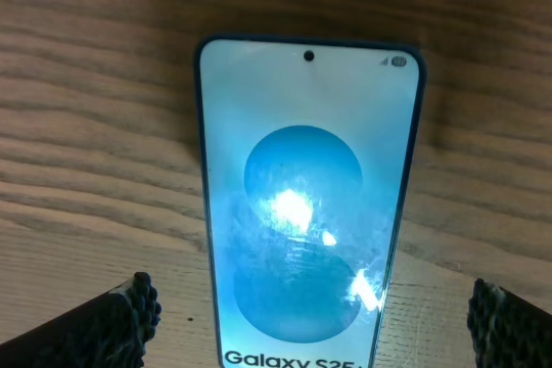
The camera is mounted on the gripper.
Prompt: how far is the phone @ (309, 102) away from the gripper tips
(Unit: inches) Tell me briefly.
Response: It's 2.5 inches.

